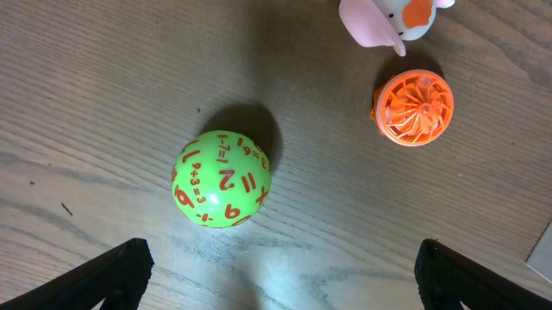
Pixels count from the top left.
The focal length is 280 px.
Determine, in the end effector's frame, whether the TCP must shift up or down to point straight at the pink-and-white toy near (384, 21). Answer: up
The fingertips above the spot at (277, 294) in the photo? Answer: yes
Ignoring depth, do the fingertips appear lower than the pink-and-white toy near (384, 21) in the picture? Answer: yes
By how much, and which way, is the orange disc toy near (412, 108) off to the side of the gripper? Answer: right: 90mm
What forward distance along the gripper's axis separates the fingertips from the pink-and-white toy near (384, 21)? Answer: 107mm
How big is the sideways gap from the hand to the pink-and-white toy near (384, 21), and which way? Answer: right: 62mm
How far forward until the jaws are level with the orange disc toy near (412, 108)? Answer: 110mm
